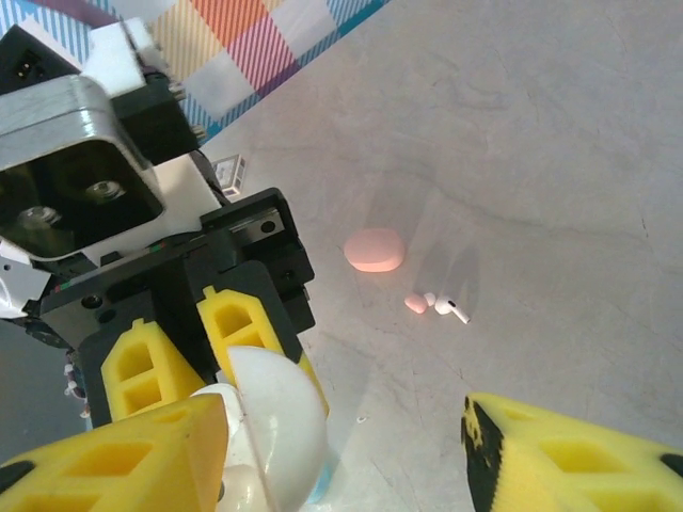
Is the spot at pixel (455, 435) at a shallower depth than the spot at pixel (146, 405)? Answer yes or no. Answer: no
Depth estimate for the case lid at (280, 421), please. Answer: 10 cm
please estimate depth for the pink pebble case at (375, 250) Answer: 41 cm
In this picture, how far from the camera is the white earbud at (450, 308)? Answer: 36 cm
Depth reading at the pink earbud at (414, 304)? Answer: 38 cm
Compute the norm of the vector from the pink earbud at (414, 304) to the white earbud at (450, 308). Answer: 3 cm
